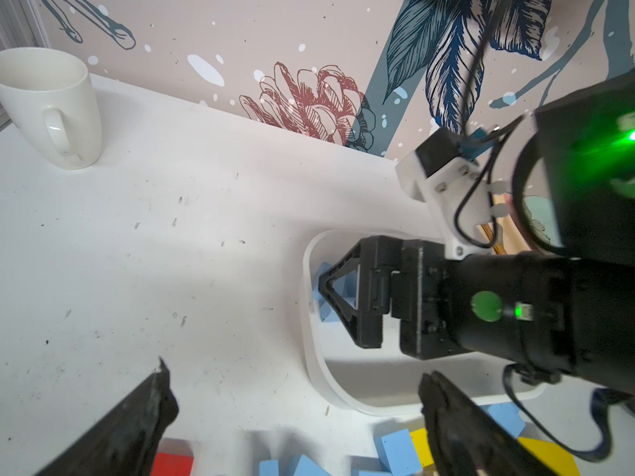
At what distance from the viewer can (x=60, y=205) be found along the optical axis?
0.895 ft

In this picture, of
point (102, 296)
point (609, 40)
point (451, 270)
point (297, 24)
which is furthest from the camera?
point (609, 40)

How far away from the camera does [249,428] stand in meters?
0.23

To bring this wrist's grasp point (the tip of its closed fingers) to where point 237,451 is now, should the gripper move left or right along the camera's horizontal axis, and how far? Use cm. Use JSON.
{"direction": "left", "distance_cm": 5.6}

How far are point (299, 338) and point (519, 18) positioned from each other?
536 millimetres

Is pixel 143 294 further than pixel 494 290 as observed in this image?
Yes

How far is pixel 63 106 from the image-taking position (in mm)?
240

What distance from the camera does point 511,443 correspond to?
2.69 inches

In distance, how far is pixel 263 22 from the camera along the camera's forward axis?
0.40 meters

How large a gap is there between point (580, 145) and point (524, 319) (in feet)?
0.25

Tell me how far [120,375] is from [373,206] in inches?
15.02

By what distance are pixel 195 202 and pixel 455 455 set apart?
338mm

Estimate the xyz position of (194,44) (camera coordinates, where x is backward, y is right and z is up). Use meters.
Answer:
(-0.412, -0.201, 0.295)

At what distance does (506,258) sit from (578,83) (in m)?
0.54

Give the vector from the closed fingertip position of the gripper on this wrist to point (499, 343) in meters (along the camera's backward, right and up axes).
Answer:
(-0.054, 0.103, -0.003)

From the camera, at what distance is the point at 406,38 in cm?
43.2

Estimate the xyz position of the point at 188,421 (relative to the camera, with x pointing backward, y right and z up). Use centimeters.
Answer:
(-21.3, -10.7, -14.1)

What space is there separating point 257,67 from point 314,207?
0.25m

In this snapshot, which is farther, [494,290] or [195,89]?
[195,89]

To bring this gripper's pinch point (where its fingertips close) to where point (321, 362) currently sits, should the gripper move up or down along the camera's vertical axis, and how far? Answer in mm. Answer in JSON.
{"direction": "down", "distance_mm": 42}

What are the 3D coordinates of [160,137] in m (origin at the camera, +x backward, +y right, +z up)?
(-0.380, -0.238, 0.143)

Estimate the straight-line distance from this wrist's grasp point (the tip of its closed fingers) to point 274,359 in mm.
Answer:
182

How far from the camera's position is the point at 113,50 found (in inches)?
15.98

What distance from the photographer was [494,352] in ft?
0.51

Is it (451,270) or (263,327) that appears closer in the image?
(451,270)

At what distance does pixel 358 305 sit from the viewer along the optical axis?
175mm

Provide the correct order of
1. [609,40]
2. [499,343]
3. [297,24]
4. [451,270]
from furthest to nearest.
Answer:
[609,40], [297,24], [451,270], [499,343]
